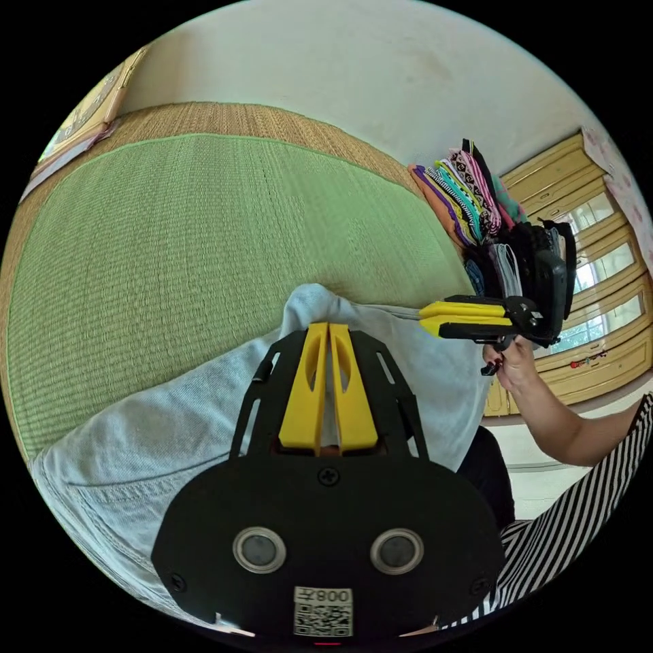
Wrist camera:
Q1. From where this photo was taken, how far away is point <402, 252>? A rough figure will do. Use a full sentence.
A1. In this image, the depth of point <402, 252> is roughly 29 cm.

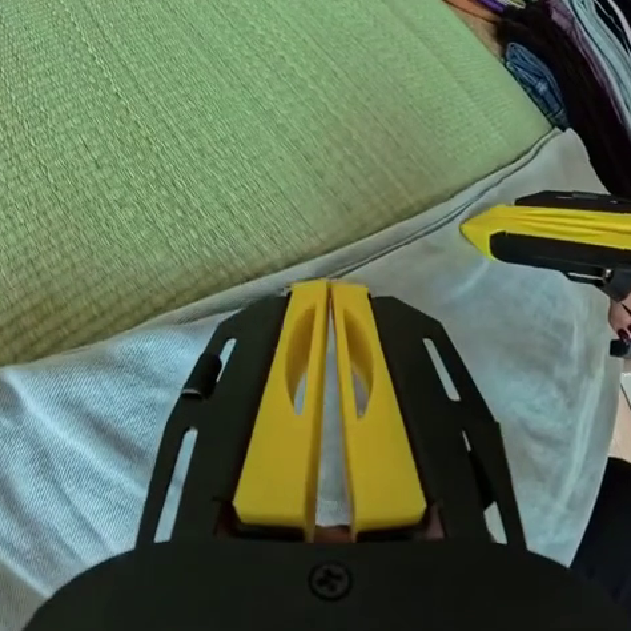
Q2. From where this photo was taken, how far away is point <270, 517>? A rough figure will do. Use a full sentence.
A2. In this image, the depth of point <270, 517> is roughly 6 cm.

